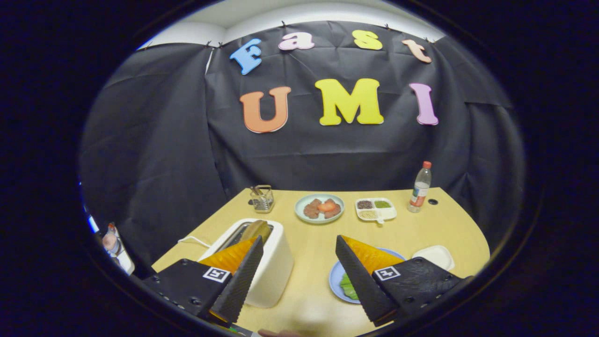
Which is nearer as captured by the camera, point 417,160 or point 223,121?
point 417,160

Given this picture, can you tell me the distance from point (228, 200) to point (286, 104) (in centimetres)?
84.1

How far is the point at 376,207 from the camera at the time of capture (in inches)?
21.91

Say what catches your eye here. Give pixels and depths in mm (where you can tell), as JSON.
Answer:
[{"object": "small wire rack", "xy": [263, 198]}, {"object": "round blue plate", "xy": [338, 281], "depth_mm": 251}, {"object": "boxy white toaster", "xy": [271, 267], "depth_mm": 200}, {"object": "light wooden table", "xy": [309, 243], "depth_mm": 425}, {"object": "small white tray", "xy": [434, 256]}, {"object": "red cap", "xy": [427, 164], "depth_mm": 407}]

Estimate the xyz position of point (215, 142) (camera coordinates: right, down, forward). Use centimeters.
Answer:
(-58.1, -22.1, 84.6)

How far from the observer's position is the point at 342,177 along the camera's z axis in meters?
0.842

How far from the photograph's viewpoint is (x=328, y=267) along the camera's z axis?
1.037ft

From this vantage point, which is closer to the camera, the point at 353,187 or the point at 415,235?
the point at 415,235

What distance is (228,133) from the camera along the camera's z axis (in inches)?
32.65

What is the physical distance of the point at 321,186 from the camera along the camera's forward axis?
881mm

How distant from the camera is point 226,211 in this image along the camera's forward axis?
1.998 ft

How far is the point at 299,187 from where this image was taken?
905 mm

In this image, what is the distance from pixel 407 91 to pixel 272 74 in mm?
817

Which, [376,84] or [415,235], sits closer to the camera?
[415,235]

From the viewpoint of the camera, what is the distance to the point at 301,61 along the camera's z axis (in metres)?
0.656

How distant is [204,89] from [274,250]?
1.097 meters

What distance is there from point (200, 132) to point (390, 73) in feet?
4.018

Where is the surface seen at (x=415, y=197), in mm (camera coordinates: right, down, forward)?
(441, 114, 464)
